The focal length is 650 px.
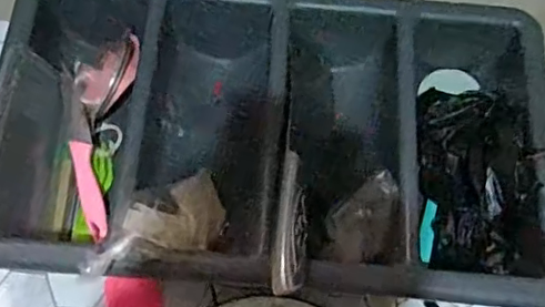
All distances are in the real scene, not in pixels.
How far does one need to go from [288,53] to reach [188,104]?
0.112 meters

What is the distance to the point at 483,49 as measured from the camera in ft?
2.269

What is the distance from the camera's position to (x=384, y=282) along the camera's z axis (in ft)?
1.803

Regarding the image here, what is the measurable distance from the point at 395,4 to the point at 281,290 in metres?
0.305

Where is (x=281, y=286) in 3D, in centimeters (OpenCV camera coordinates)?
(0.7, 10.2, 49.8)

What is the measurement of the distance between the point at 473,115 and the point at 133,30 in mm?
338

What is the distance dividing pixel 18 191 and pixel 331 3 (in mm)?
347

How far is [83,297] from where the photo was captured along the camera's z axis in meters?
0.615

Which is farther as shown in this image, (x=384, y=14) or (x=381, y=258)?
(x=384, y=14)

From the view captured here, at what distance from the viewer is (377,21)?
2.078 ft

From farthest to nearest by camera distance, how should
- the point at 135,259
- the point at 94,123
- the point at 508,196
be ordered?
the point at 94,123, the point at 508,196, the point at 135,259

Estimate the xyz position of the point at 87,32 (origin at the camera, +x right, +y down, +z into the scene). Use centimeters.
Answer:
(-18.2, -11.9, 63.2)

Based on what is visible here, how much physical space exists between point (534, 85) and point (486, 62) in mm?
84

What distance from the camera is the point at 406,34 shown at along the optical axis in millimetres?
628

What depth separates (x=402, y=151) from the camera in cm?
57.8

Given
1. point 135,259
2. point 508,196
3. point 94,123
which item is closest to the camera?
point 135,259

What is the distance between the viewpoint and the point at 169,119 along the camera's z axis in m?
0.648

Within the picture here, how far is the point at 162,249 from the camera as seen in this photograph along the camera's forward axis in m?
0.512

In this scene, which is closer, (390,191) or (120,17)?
(390,191)

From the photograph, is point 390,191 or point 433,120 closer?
point 390,191

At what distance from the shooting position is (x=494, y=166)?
59.0 cm

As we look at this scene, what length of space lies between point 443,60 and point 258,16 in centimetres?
22.1

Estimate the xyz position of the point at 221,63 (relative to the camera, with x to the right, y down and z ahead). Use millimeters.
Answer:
(-51, -89, 642)
